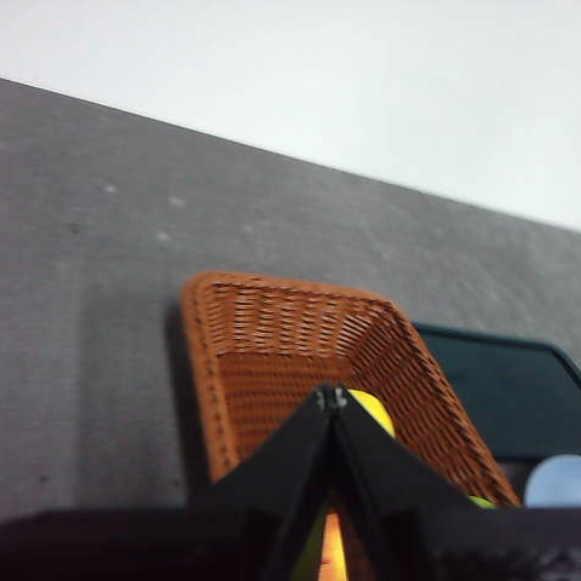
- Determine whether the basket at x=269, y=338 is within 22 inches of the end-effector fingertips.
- yes
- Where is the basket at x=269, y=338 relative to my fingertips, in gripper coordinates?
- left 2.0 inches, down 4.7 inches, forward 11.2 inches
